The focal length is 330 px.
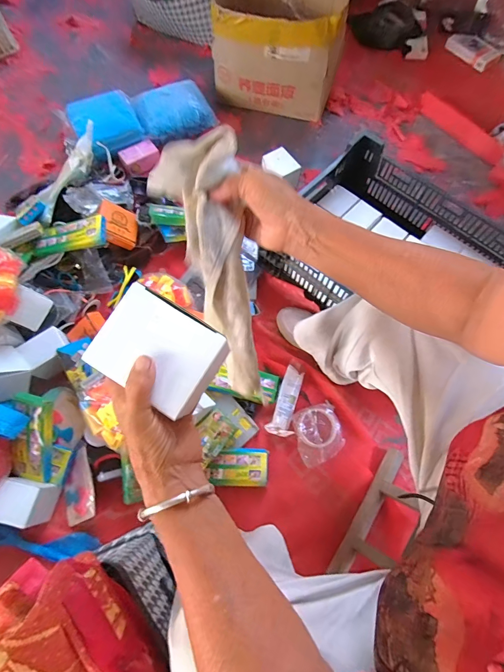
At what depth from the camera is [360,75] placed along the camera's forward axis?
1.125 metres

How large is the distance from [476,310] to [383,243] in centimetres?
10.5

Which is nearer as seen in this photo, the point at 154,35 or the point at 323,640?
the point at 323,640

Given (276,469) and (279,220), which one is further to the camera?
(276,469)

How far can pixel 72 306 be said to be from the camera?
2.634 ft

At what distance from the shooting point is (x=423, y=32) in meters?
1.229

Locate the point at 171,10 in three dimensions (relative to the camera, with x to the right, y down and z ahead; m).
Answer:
(-0.272, -1.104, 1.115)

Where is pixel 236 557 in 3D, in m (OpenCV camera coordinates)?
(-0.012, 0.174, 0.258)

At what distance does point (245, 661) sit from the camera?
0.713 feet

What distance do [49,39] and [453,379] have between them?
5.840 ft

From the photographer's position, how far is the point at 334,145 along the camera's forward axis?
106.9 centimetres

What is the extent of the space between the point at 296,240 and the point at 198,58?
1.326 m

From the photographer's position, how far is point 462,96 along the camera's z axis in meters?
1.239

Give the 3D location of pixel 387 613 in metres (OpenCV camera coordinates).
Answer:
(0.095, 0.195, 0.230)

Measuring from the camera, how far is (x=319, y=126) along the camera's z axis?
42.58 inches

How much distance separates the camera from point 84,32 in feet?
4.117

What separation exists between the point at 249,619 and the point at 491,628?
0.151 m

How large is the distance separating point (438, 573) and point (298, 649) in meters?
0.117

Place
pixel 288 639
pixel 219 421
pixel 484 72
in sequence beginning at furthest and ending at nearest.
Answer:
pixel 484 72
pixel 219 421
pixel 288 639

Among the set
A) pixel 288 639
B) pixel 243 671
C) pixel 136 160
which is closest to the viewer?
pixel 243 671

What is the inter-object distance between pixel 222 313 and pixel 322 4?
46.14 inches

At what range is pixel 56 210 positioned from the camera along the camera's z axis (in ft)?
2.680

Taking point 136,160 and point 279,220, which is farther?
point 136,160
